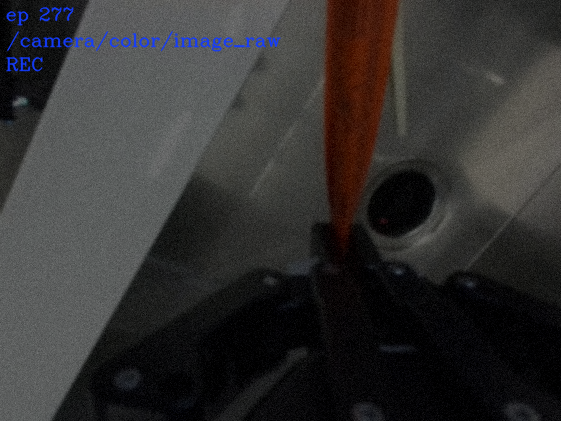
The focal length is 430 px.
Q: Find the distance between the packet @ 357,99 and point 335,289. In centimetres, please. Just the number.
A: 5.9
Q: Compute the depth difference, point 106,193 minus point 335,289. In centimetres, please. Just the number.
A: 12.8
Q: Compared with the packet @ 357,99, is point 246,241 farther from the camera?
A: yes
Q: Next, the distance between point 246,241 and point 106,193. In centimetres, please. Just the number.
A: 25.8
